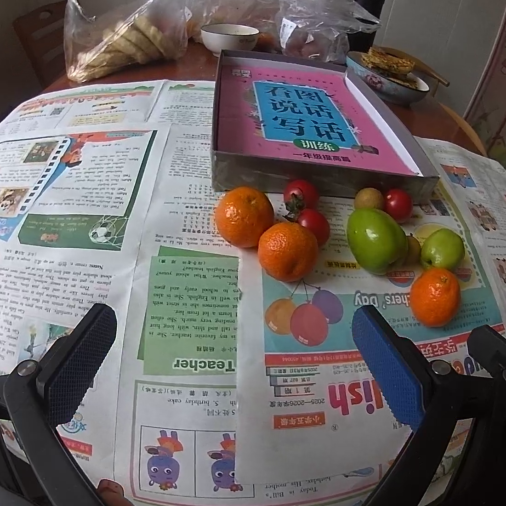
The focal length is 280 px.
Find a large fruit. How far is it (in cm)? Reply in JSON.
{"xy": [243, 212], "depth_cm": 18.6}
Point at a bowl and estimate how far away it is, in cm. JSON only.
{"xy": [223, 36], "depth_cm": 42.6}
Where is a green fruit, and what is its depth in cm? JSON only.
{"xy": [379, 245], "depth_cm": 17.8}
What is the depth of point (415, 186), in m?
0.233
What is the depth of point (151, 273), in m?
0.184
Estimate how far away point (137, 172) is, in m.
0.249
